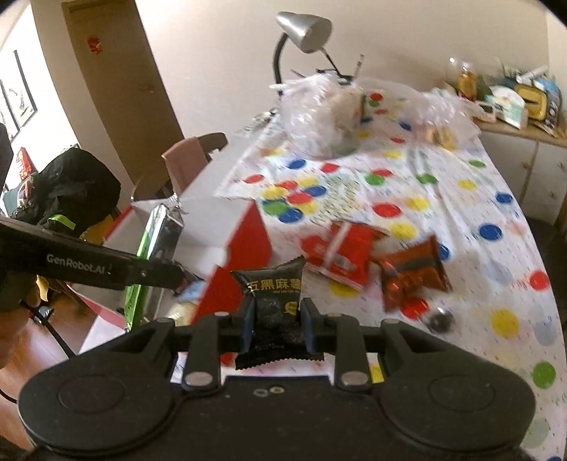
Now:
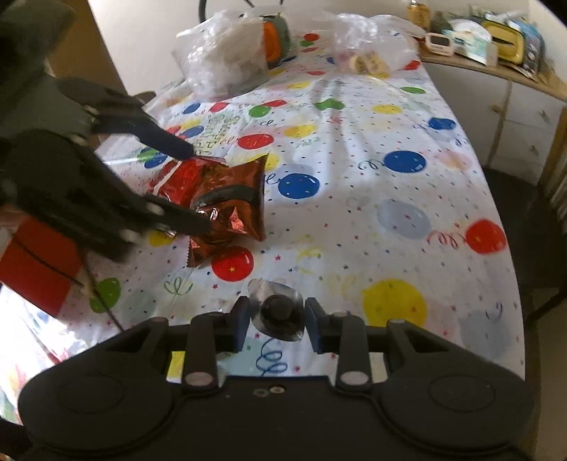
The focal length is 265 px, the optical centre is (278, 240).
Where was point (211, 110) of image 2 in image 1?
[322, 170]
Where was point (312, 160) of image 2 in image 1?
[438, 232]
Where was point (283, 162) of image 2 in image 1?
[419, 231]
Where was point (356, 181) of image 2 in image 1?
[468, 247]
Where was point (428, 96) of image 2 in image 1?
[488, 170]
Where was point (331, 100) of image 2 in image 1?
[427, 174]
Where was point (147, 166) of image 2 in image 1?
[283, 220]
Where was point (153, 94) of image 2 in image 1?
[223, 136]
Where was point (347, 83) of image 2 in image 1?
[429, 155]
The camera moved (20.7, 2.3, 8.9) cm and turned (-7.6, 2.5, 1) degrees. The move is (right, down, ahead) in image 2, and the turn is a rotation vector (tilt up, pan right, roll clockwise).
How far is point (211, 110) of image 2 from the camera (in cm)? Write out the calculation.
In image 1: (322, 170)
Lens distortion: too large to triangulate
Depth by eye ≈ 47.1 cm
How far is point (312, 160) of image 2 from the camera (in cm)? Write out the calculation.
In image 1: (438, 232)
Lens distortion: too large to triangulate
Depth by eye ≈ 29.7 cm
